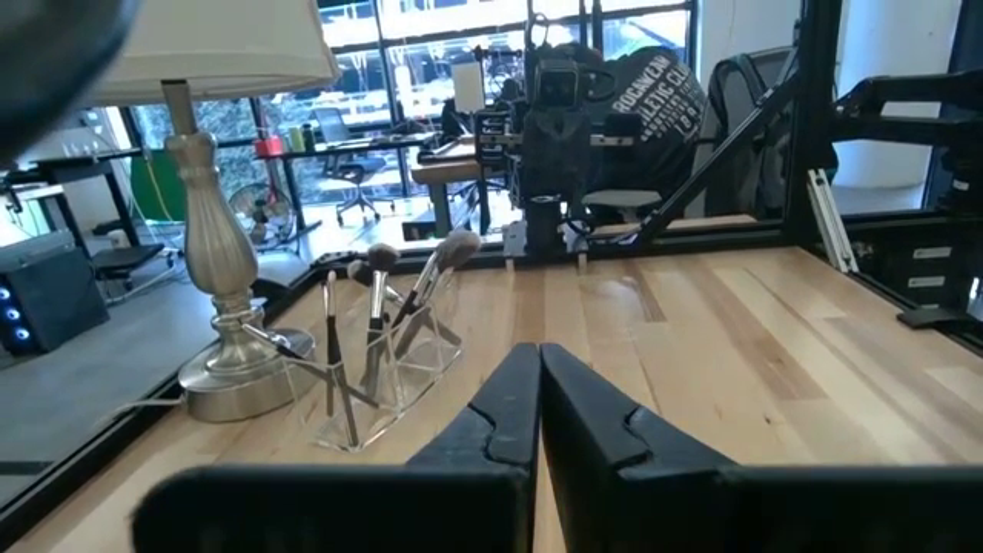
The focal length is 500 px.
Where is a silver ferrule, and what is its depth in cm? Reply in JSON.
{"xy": [377, 298], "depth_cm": 46.4}
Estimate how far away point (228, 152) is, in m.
4.459
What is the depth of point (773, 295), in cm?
57.0
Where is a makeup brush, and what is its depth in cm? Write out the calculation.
Position in the image: (384, 254)
Edges: (376, 388), (383, 243)
Size in the image = sqrt((383 - 376)^2 + (388 - 243)^2) = 145 px
True size ≈ 13.6 cm
Distance = focal length * true size / size in the image = 500 * 13.6 / 145 = 46.9 cm
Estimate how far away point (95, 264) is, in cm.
360.1
